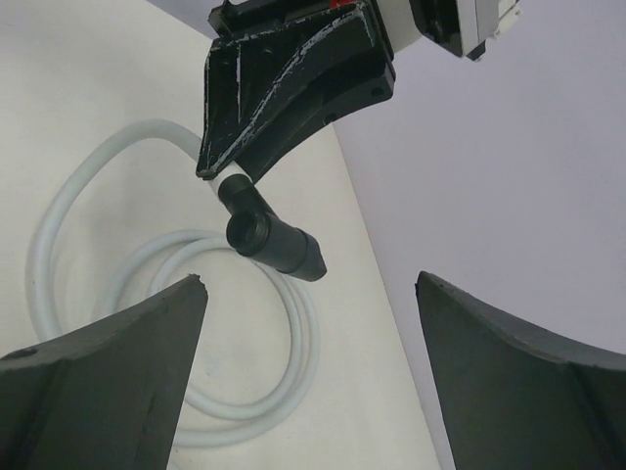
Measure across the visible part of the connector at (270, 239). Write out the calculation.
True size ≈ 7.3 cm
Edge pixels: (219, 195), (316, 280)
Apparent size = √((316 − 219)² + (280 − 195)²) = 129 px
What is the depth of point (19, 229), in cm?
34.2
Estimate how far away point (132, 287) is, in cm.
39.1
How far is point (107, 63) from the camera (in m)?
0.51
